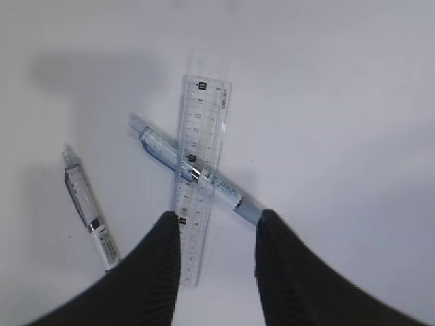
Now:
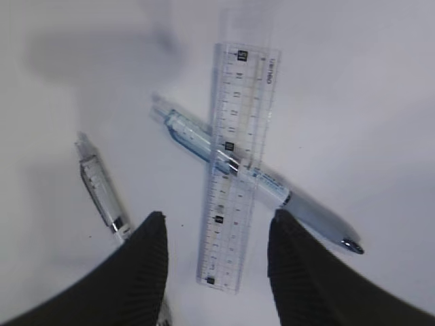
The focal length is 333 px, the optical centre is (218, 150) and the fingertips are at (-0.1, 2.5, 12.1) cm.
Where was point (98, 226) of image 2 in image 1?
[76, 227]
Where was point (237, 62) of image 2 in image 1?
[198, 90]
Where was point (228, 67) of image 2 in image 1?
[191, 94]
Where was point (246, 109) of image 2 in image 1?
[205, 127]
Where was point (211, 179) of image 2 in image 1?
[177, 186]
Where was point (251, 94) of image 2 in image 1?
[209, 116]
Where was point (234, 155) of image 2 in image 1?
[195, 165]
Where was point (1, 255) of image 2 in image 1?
out of view
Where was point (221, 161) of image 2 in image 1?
[185, 171]
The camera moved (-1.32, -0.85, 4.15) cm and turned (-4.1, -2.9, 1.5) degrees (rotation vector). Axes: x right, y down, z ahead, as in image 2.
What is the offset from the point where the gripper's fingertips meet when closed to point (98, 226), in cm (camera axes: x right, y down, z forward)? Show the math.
In image 1: (76, 227)
Lens distortion: small
Corrected for the turn = (76, 227) rotated by (4.1, 2.9, -1.5) degrees = (99, 204)
Shift in y = 204 - 226 = -22 px
Pixels from centre = 204 - 150 = 54 px
Depth = (focal length * move down - pixels from centre * move ahead) / shift = (333 * (-0.85) - 54 * 4.15) / (-22) = (-283.05 - 224.1) / (-22) = -507.15 / (-22) = 23.1 cm
Right of the camera = (x - centre x) * depth / focal length = (98 - 218) * 23.1 / 333 = -8.3 cm
Down from the camera = (y - centre y) * depth / focal length = (226 - 150) * 23.1 / 333 = 5.3 cm
Offset = (right, down, depth) - fingertips = (-8.3, 5.3, 23.1) - (-0.1, 2.5, 12.1) = (-8.2, 2.8, 11.0) cm
Between the fingers? no
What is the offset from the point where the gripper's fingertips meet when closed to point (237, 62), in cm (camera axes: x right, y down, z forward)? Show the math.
In image 1: (198, 90)
Lens distortion: small
Corrected for the turn = (198, 90) rotated by (4.1, 2.9, -1.5) degrees = (213, 66)
Shift in x = 213 - 237 = -24 px
Pixels from centre = 213 - 218 = -5 px
Depth = (focal length * move right - pixels from centre * move ahead) / shift = (333 * (-1.32) - (-5) * 4.15) / (-24) = (-439.56 - (-20.75)) / (-24) = -418.81 / (-24) = 17.5 cm
Right of the camera = (x - centre x) * depth / focal length = (237 - 218) * 17.5 / 333 = 1.0 cm
Down from the camera = (y - centre y) * depth / focal length = (62 - 150) * 17.5 / 333 = -4.6 cm
Offset = (right, down, depth) - fingertips = (1.0, -4.6, 17.5) - (-0.1, 2.5, 12.1) = (1.1, -7.1, 5.4) cm
Between the fingers? no
